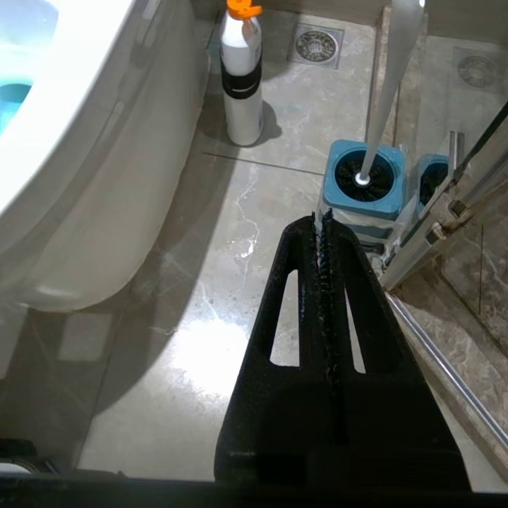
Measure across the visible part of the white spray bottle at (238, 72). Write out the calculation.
Physical span ≈ 5.7 cm
Edge pixels: (221, 73), (261, 72)
Apparent span = √((261 - 221)² + (73 - 72)²) = 40 px
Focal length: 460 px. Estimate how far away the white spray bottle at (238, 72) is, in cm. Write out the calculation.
Distance = focal length · physical span / apparent span = 460 · 5.7 / 40 = 65.5 cm
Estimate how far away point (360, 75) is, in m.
0.879
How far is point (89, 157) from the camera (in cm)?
40.0
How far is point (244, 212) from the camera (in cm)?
76.7
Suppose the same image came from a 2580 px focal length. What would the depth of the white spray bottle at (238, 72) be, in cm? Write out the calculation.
Distance = focal length · physical span / apparent span = 2580 · 5.7 / 40 = 367.6 cm
